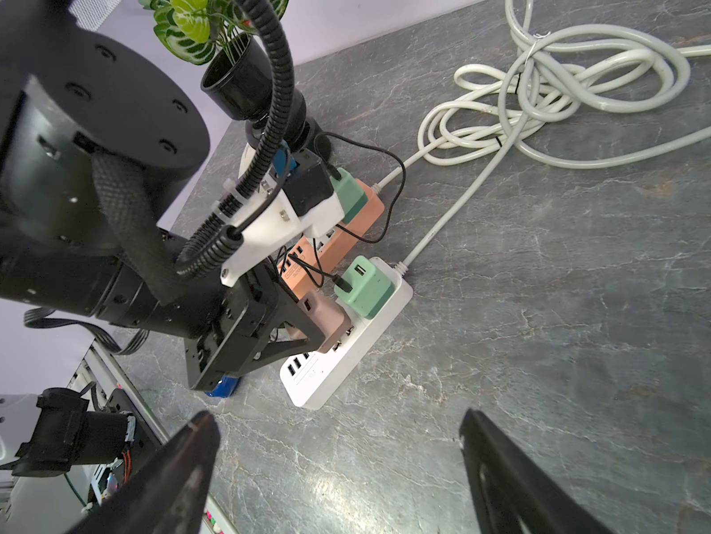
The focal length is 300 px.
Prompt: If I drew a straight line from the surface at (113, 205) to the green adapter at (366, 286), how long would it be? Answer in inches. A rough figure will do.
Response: 8 inches

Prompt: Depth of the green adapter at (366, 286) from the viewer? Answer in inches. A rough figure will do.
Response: 10 inches

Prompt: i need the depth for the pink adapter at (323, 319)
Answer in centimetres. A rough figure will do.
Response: 25 centimetres

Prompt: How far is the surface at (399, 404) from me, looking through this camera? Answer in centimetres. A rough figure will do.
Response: 28 centimetres

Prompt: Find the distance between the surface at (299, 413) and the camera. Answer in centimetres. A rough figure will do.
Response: 32 centimetres

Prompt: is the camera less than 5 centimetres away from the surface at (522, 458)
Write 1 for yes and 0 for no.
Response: 0

